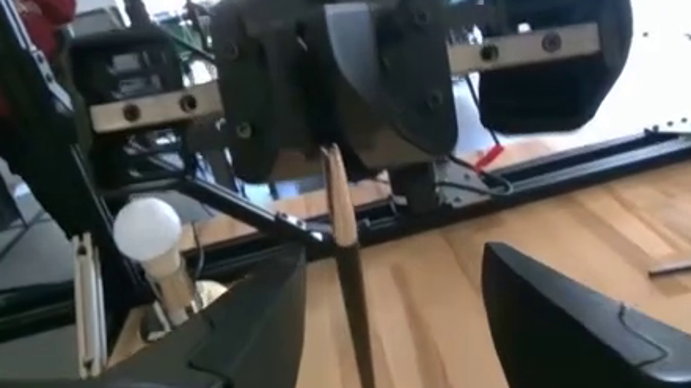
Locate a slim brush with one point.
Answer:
(357, 296)

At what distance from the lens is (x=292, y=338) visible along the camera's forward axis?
0.09 m

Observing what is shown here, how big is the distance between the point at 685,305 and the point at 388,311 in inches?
9.90

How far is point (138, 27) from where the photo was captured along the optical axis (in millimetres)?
171

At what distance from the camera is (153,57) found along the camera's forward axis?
0.18 meters

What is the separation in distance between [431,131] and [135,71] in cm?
10.5

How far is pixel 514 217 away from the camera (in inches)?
23.18

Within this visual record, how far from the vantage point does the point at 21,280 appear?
2.55m

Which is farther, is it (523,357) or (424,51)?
(424,51)

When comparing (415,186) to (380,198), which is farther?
(380,198)

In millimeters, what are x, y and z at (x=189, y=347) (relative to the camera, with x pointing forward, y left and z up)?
(65, 19, -19)

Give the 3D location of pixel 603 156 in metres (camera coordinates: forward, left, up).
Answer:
(0.637, -0.326, 0.048)

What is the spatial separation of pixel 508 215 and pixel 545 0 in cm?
45.3

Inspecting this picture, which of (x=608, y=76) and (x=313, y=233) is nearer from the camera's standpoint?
(x=608, y=76)

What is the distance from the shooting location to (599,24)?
16.2cm

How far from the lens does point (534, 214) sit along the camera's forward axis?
58.2 centimetres

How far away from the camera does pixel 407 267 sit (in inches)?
21.63

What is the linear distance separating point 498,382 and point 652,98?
290.1 cm
